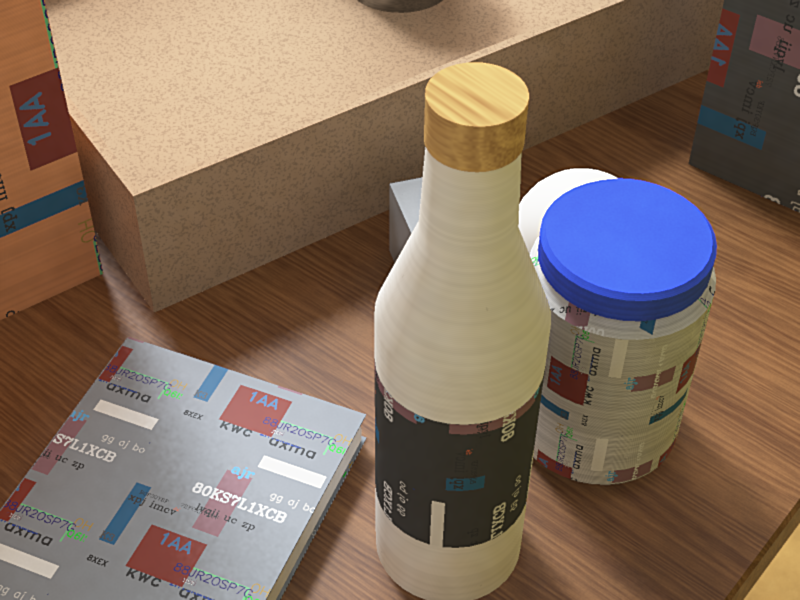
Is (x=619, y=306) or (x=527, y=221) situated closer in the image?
(x=619, y=306)

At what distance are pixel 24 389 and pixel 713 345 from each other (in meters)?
0.320

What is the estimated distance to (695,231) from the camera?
0.510 meters

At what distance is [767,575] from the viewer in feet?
4.170

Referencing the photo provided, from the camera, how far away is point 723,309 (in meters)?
0.645

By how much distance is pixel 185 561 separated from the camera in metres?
0.524

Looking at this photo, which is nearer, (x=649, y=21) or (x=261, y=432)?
(x=261, y=432)

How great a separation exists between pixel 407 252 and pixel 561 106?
0.315m

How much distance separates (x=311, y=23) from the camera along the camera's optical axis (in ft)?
2.622

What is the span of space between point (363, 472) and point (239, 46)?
1.031ft

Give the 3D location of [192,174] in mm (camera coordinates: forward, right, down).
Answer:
(597, -93, -56)

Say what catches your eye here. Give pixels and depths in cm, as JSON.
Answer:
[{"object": "bottle", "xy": [460, 350], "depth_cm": 42.7}]

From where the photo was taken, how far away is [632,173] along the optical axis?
71.3cm

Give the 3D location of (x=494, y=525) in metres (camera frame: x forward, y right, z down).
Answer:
(0.499, 0.035, 0.084)

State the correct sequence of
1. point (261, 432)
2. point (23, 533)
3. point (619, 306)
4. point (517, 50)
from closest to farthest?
1. point (619, 306)
2. point (23, 533)
3. point (261, 432)
4. point (517, 50)

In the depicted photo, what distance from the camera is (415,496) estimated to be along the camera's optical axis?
486 mm

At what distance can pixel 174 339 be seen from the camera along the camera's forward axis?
2.060 ft
